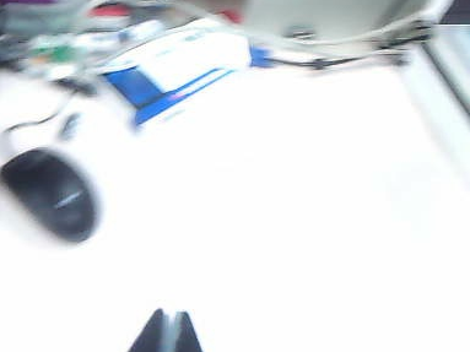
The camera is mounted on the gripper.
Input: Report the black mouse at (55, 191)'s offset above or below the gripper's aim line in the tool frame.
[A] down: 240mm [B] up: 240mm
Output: A
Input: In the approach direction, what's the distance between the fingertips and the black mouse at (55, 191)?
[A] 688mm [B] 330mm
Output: B
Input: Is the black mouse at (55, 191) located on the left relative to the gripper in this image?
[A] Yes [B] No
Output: A
